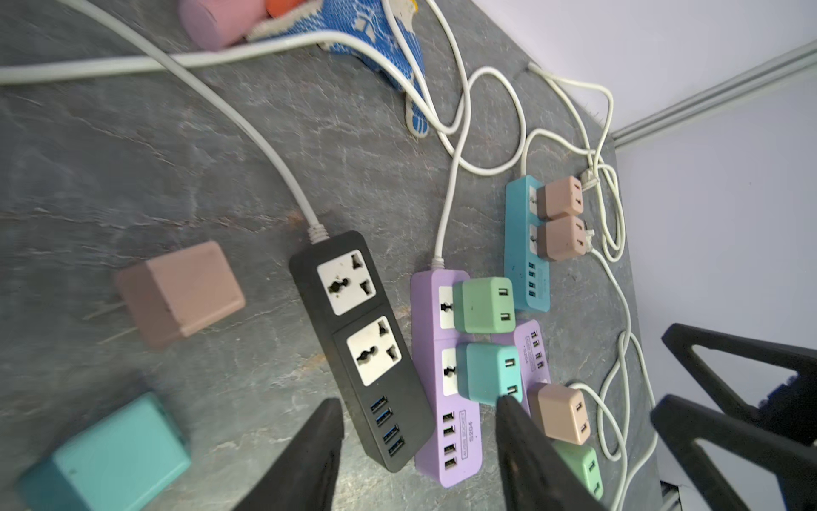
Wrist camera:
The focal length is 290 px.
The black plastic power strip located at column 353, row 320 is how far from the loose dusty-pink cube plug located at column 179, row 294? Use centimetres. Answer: approx 9.7 cm
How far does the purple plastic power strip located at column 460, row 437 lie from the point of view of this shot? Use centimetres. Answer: 23.6 cm from the camera.
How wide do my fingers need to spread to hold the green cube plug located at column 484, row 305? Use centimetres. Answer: Probably around 4.8 cm.
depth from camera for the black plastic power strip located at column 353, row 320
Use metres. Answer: Roughly 0.198 m from the viewpoint.
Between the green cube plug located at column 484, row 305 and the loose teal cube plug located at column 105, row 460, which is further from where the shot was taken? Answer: The green cube plug, it's more distant.
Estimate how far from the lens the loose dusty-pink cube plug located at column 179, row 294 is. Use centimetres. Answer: Around 15.0 cm.
